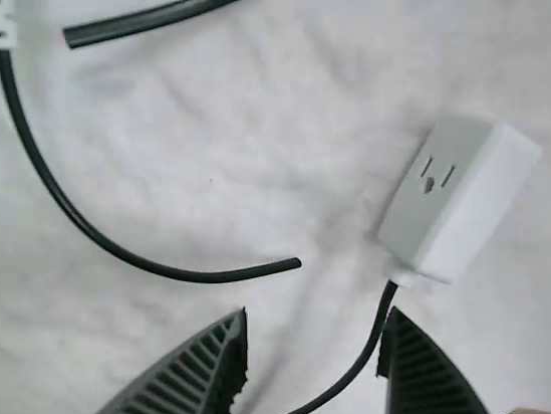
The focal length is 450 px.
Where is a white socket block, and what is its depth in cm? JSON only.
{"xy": [460, 196], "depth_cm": 13.9}
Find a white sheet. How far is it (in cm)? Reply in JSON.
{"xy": [205, 151], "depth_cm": 15.2}
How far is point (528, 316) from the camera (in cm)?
19.9
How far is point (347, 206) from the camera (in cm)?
16.6
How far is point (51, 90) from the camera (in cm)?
13.9
